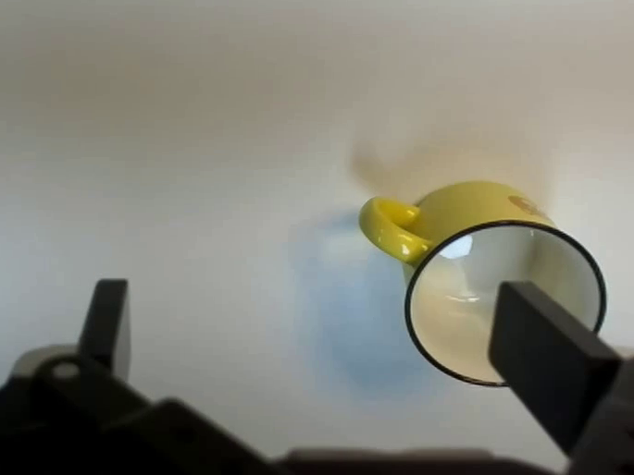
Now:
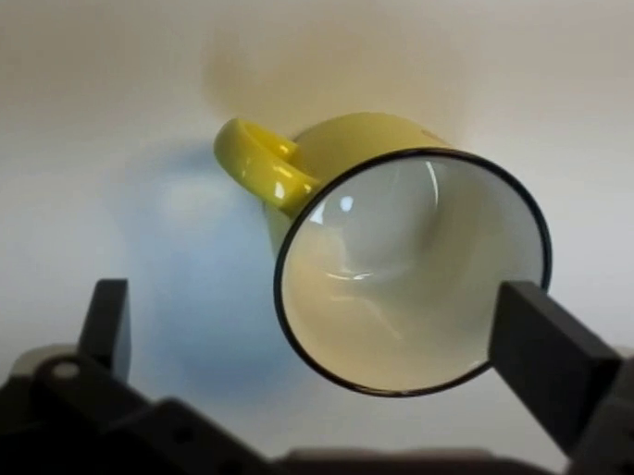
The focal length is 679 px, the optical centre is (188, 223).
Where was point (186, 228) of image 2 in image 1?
[342, 268]
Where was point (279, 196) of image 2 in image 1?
[405, 253]
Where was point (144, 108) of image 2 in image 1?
[309, 189]
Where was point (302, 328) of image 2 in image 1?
[427, 339]
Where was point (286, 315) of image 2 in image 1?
[414, 330]
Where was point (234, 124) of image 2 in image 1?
[371, 204]
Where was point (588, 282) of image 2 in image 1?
out of view
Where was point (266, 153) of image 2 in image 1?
[392, 226]
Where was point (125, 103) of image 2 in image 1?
[296, 187]
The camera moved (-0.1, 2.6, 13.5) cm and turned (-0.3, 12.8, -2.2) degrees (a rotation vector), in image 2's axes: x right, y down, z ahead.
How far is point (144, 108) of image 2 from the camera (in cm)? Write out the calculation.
Match in image 1: (309, 189)
Lens distortion: small
Without the rotation = (309, 189) rotated by (0.3, -12.8, 2.2) degrees = (157, 188)
Shift in y = 188 - 108 = 80 px
Pixels from centre = 188 - 223 = -35 px
Depth = (focal length × move down - pixels from centre × move ahead) / shift = (679 × 2.6 - (-35) × 13.5) / 80 = (1765.4 - (-472.5)) / 80 = 2237.9 / 80 = 28.0 cm
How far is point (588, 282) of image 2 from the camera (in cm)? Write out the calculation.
Match in image 1: out of view, so can't triangulate
Estimated depth ≈ 31.2 cm
